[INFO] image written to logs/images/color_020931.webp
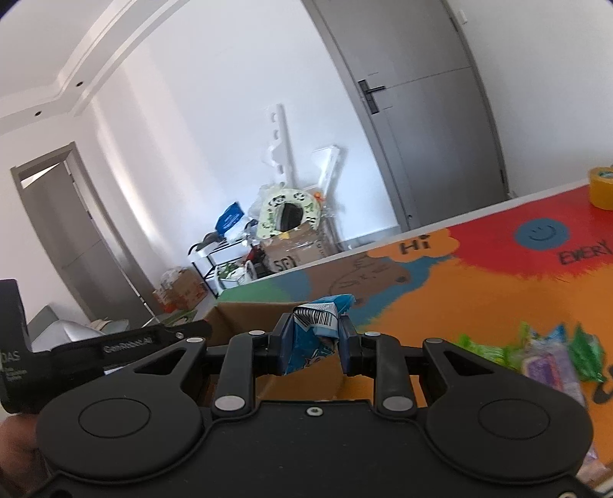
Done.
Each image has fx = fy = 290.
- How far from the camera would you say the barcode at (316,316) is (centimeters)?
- 13 centimetres.
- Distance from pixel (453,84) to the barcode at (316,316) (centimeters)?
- 190 centimetres.
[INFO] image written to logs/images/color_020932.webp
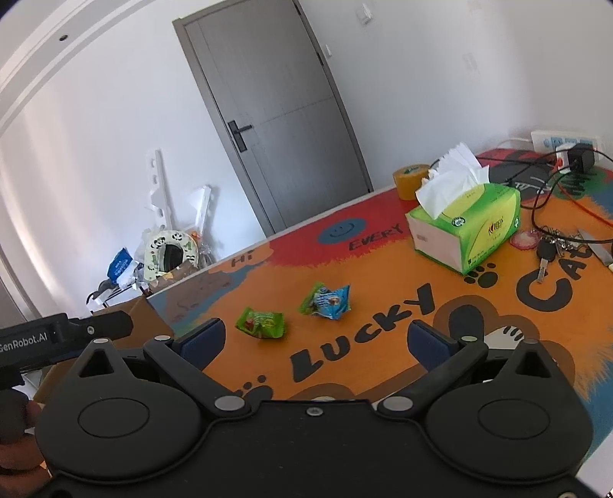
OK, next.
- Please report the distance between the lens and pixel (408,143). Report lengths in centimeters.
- 124 centimetres.
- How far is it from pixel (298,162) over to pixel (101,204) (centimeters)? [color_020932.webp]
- 155 centimetres.
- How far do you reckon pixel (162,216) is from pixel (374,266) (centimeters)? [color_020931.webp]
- 239 centimetres.
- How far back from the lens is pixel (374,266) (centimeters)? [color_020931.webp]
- 47 centimetres.
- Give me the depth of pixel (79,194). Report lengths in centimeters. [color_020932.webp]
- 163 centimetres.
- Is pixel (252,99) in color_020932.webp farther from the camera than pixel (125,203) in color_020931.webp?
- No.
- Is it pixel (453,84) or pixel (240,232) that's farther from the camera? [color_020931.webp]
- Pixel (240,232).
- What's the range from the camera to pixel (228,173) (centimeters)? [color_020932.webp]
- 185 centimetres.
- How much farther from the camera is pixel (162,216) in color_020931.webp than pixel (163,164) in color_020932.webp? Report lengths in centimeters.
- 58 centimetres.
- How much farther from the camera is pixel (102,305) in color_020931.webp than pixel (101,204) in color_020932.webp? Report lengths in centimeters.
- 48 centimetres.
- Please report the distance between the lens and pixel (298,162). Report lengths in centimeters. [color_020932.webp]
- 193 centimetres.
